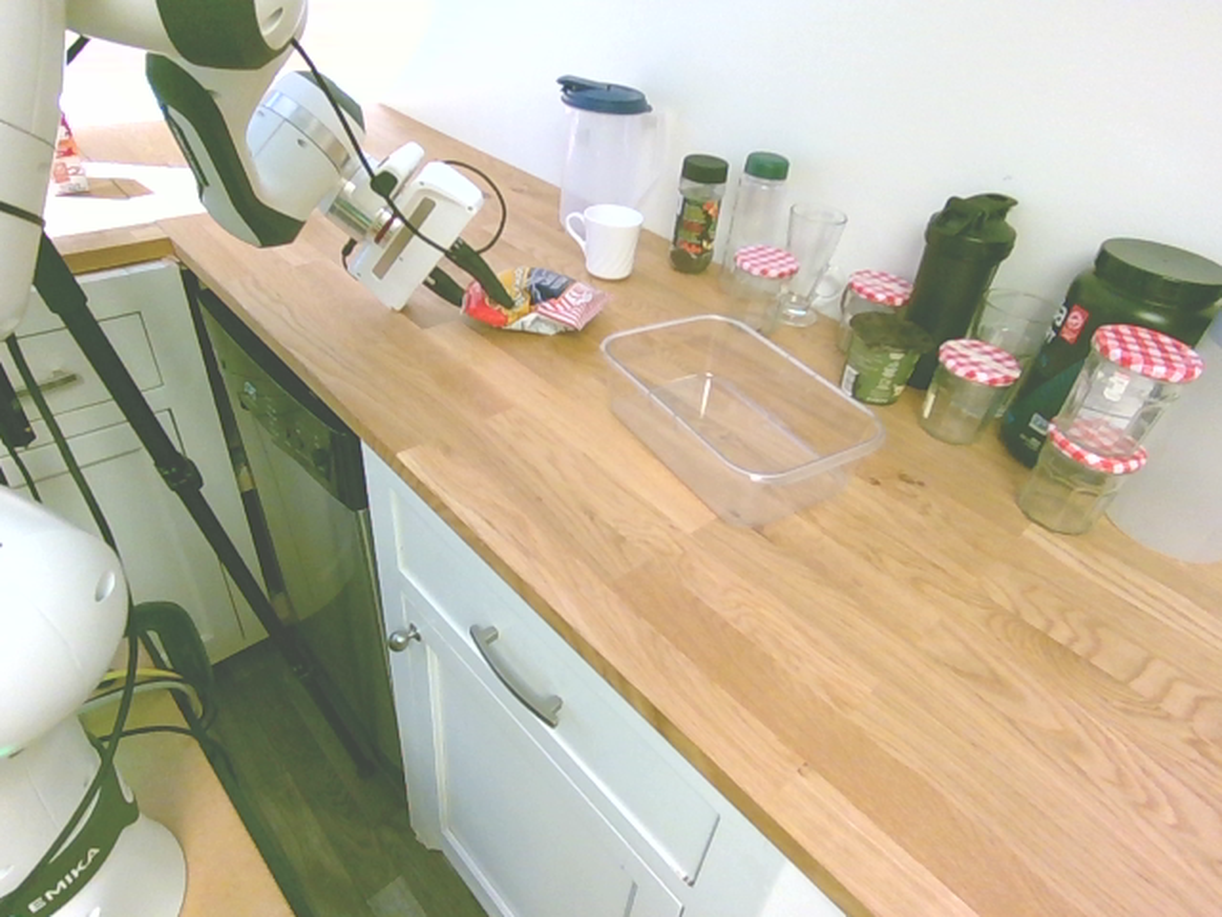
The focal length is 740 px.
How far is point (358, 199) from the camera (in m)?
0.811
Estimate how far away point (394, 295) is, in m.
0.920
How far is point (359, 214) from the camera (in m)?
0.821
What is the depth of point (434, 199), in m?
0.818
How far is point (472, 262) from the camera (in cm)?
87.5
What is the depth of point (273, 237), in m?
0.722
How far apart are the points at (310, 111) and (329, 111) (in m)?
0.017
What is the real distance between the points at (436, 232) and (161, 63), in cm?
34.0
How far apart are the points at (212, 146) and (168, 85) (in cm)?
5.8
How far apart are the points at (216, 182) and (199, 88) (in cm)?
11.9
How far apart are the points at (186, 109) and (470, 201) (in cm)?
30.9
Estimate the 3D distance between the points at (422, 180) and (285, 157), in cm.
14.4
